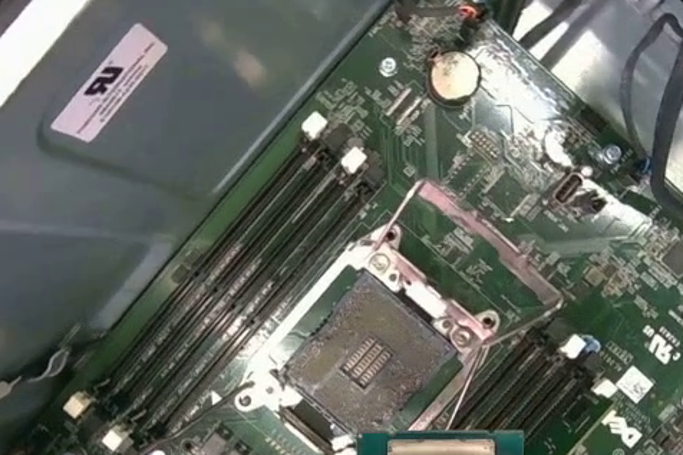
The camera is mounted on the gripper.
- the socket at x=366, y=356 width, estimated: 4.8 cm.
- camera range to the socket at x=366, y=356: 24.3 cm.
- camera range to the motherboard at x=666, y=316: 24.7 cm.
